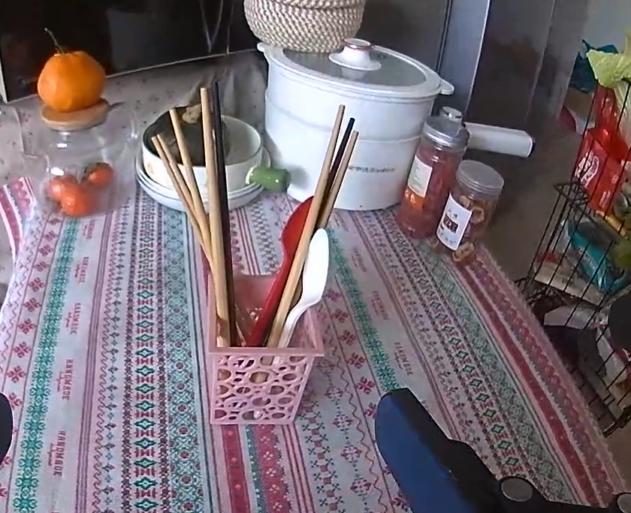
<question>Of the point at (148, 165) and the point at (229, 79), which lies nearer to the camera?</question>
<answer>point at (148, 165)</answer>
<question>Checking: how far is the point at (39, 10) from my camera right now (centimeters)?</question>
<answer>45.8</answer>
<question>I'd like to know the distance between the point at (148, 165) and the point at (269, 194). I need it in centimeters.</question>
<answer>17.2</answer>
<question>Which of these is closer to the viewer: the point at (49, 273) or the point at (257, 197)?</question>
<answer>point at (49, 273)</answer>
